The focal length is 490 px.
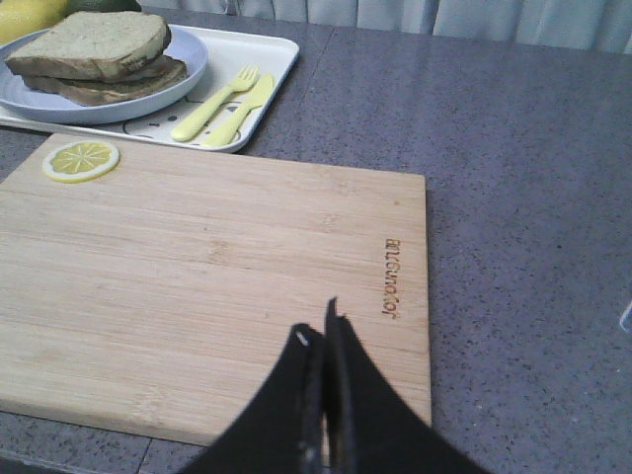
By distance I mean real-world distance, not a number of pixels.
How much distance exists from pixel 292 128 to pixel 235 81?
0.106 metres

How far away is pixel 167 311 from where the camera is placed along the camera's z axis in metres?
0.296

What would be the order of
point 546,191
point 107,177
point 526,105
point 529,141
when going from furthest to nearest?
point 526,105 → point 529,141 → point 546,191 → point 107,177

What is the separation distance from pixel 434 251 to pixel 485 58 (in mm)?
385

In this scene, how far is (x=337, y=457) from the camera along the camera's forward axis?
0.081m

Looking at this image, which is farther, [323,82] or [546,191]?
[323,82]

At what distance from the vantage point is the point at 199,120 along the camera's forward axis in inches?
18.71

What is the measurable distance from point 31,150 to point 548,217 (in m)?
0.453

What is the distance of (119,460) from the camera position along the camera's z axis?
246 mm

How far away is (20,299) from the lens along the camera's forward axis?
30.0 cm

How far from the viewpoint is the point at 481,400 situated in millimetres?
276

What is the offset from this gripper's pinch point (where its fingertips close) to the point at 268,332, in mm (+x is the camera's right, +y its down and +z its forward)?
(-29, 31, 169)

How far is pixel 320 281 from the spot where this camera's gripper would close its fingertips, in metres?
0.199

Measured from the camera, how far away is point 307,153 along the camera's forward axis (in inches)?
17.97

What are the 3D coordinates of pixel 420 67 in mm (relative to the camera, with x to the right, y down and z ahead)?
(135, -198, 612)

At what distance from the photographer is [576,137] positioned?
496 millimetres

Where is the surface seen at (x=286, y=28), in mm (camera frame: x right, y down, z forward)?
(-37, -282, 698)

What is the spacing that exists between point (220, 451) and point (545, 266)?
343 millimetres

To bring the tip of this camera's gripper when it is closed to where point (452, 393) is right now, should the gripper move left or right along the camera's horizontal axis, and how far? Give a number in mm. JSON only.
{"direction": "right", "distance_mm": 77}

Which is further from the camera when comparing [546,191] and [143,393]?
[546,191]

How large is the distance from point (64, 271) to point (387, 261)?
0.696ft

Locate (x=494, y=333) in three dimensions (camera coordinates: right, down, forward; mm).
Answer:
(115, 68, 311)

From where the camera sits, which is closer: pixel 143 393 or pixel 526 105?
pixel 143 393

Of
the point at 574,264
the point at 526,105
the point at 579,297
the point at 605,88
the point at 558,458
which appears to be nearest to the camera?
the point at 558,458

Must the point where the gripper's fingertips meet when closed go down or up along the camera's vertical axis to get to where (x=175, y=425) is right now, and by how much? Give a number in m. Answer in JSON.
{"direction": "down", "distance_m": 0.068}

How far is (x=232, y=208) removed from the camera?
368 millimetres

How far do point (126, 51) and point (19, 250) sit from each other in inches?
8.66
